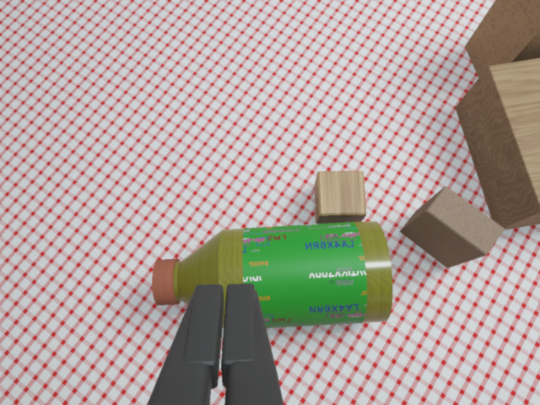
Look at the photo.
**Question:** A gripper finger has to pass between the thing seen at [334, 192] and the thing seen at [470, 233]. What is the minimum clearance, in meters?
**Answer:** about 0.03 metres

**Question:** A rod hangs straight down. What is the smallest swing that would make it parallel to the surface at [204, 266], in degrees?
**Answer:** about 54 deg

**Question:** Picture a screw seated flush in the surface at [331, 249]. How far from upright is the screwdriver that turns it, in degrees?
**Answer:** about 19 deg

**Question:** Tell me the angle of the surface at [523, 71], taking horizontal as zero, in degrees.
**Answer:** about 0 deg

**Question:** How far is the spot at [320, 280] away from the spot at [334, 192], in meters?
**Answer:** about 0.07 metres

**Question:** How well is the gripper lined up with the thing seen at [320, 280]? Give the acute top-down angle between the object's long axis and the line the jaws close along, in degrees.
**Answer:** about 1 deg

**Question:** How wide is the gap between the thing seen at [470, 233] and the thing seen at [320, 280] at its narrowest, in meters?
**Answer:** about 0.03 metres

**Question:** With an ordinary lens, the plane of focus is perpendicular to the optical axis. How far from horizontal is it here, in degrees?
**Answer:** about 17 deg

